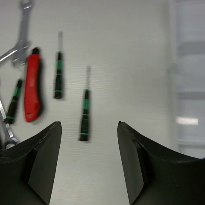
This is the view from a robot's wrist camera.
From the wrist camera view, how far is the white tray at pixel [199, 70] from the fingertips?
My estimate: 24.1 centimetres.
